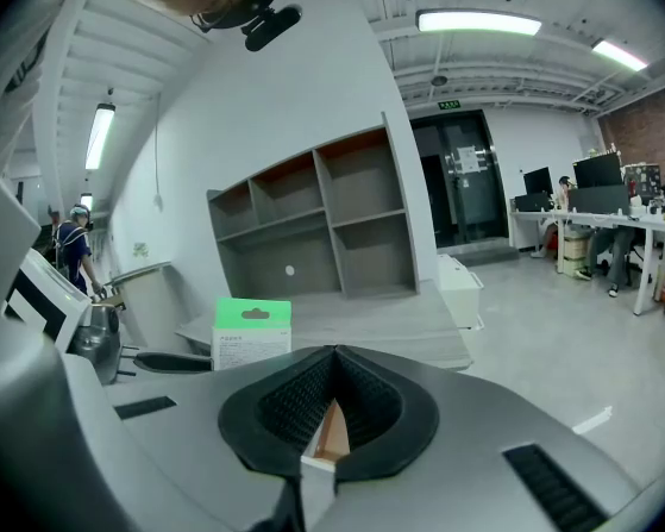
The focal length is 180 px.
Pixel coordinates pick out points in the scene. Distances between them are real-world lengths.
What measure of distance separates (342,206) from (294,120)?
0.44 meters

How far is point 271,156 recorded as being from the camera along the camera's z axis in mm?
701

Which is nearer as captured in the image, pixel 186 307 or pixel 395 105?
pixel 395 105

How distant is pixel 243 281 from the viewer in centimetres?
92.4

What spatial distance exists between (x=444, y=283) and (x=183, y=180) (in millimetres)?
1783

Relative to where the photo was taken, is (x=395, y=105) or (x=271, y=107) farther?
(x=271, y=107)

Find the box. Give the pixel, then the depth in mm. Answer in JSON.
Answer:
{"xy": [252, 332], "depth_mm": 146}

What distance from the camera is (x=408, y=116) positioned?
2155mm

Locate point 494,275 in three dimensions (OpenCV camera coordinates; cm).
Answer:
(208.0, 15.4, 182.3)

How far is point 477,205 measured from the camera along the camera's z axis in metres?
2.34

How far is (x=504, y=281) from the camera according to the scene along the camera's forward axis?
1.60 m

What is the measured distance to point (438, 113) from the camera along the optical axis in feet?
6.66

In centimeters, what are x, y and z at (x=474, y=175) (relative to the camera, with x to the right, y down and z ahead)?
(230.6, -145.4, 222.4)

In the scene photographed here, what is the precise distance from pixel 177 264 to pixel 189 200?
1.827 feet

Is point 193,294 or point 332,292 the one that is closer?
point 332,292

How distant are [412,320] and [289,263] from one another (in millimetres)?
590

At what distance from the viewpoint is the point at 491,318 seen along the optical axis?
46.28 inches

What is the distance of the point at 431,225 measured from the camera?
1.931 feet
